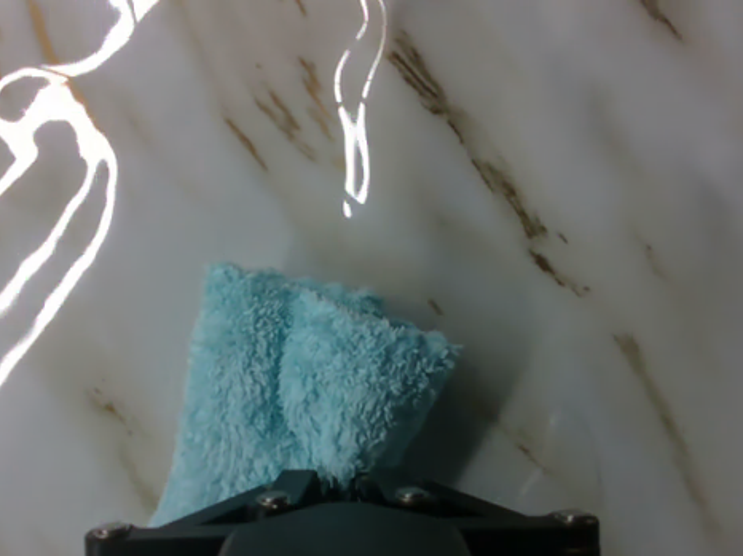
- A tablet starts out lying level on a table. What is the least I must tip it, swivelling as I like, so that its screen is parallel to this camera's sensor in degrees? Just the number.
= 5
